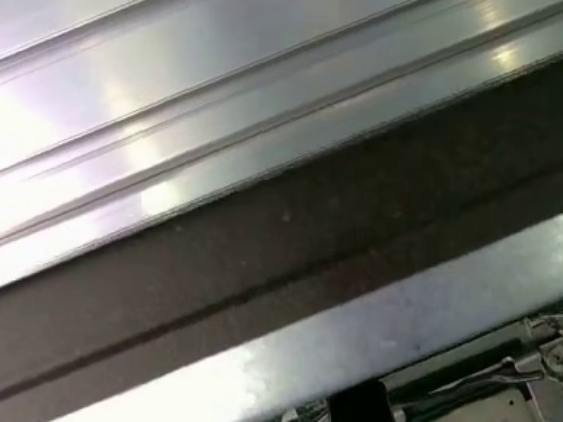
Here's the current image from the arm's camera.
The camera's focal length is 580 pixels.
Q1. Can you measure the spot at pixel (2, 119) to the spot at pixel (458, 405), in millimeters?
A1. approx 195 mm

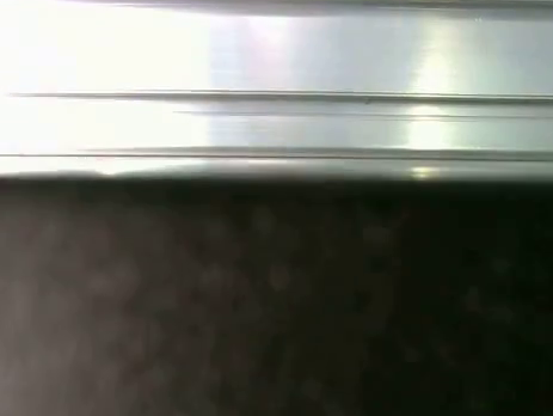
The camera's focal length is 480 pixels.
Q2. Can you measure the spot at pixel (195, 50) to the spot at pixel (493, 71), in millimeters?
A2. approx 116 mm

